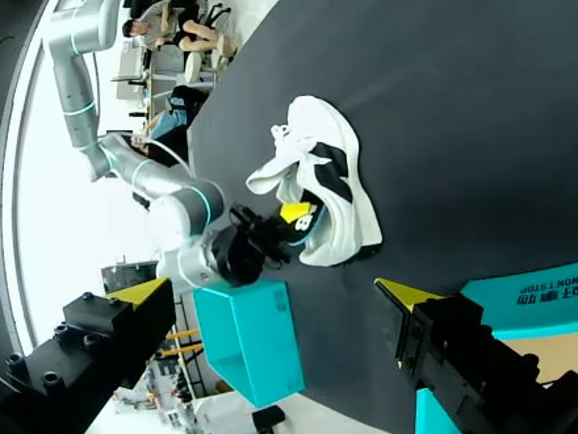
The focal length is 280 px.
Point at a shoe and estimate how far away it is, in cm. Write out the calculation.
Pixel: (318, 149)
Endpoints: (277, 126), (363, 246)
Span in pixels = sqrt((363 - 277)^2 + (246 - 126)^2) = 148 px
Actual span: about 23.6 cm
Depth = focal length * actual span / span in pixels = 280 * 23.6 / 148 = 44.6 cm
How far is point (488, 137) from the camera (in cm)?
24.9
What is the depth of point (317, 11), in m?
0.48
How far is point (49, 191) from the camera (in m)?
2.45
